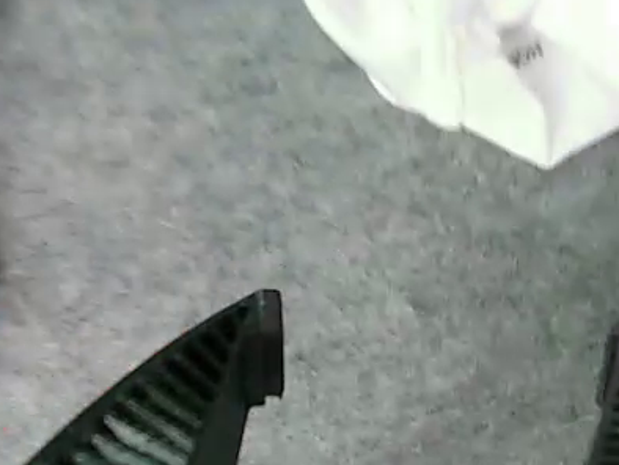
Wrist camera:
**Point (212, 459) is how far from the camera in mm?**
Point (212, 459) sits about 99 millimeters away.

**Point (555, 457) is how far from the camera in mm?**
Point (555, 457) sits about 228 millimeters away.

**Point (90, 151) is how far from the camera in mm?**
Point (90, 151) sits about 176 millimeters away.

**Point (25, 420) is how far from the camera in mm?**
Point (25, 420) sits about 217 millimeters away.

